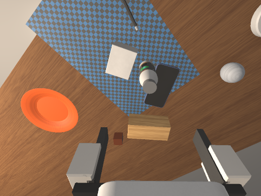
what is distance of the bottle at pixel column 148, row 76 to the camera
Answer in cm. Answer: Roughly 29.5 centimetres.
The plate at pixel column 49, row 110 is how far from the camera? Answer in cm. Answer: Roughly 49.7 centimetres.
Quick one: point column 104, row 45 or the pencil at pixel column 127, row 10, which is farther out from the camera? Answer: Point column 104, row 45.
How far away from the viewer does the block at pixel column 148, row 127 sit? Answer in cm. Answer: Roughly 44.0 centimetres.
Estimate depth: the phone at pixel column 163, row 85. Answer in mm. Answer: Roughly 411 millimetres.
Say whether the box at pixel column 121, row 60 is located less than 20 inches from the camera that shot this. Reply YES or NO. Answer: YES.
